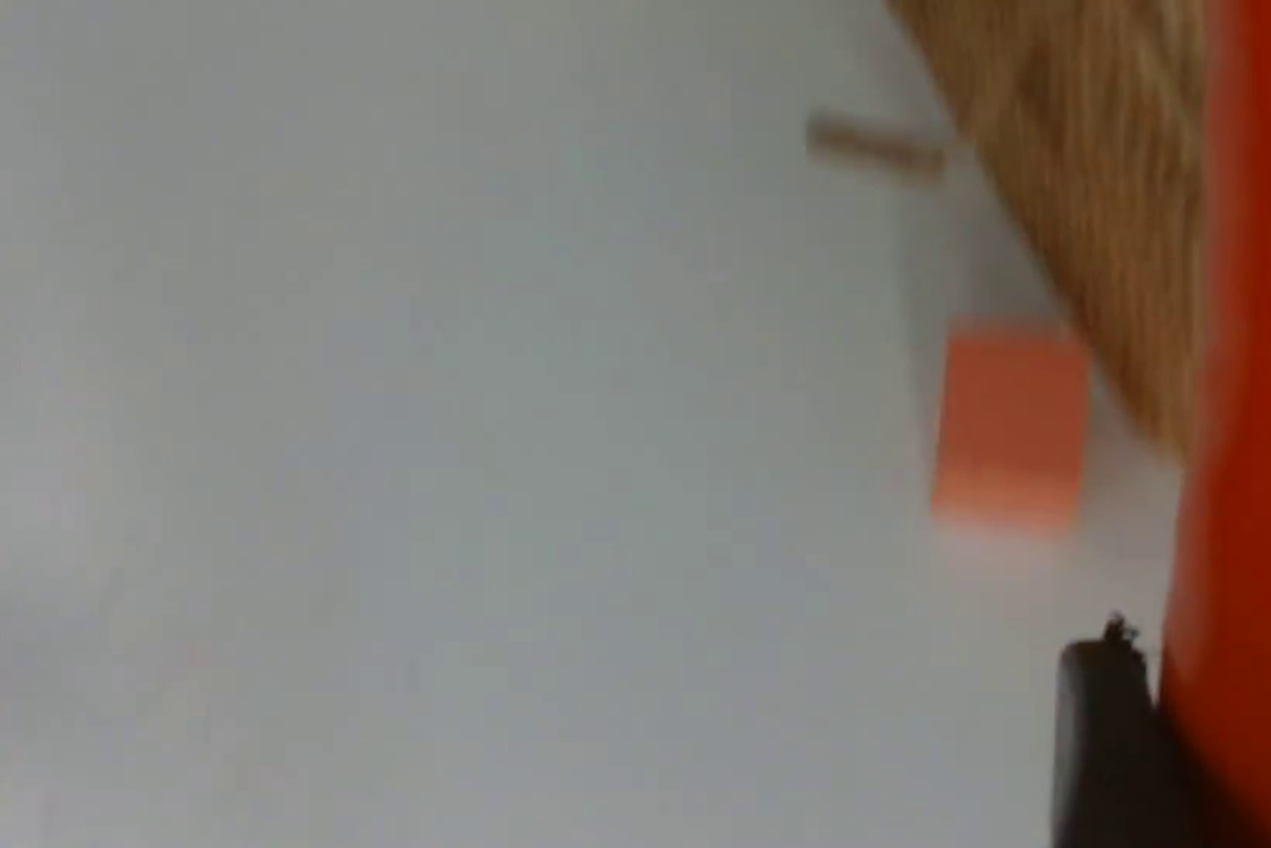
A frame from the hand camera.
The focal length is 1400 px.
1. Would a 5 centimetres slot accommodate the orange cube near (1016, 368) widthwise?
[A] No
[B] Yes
B
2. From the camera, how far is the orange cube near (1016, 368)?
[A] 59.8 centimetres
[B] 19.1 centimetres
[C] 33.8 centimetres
C
